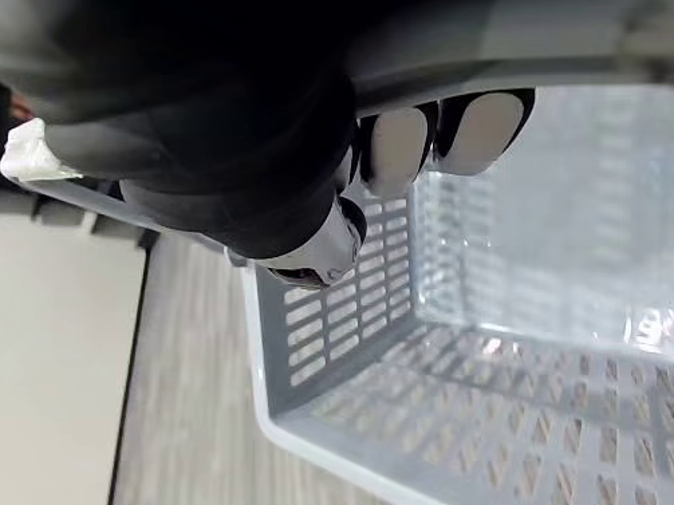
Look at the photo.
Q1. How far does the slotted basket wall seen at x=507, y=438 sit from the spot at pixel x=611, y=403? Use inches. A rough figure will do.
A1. Around 3 inches.

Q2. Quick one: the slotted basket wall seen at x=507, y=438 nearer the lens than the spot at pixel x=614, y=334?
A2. Yes.

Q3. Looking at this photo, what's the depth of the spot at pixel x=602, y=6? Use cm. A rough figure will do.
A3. Around 6 centimeters.

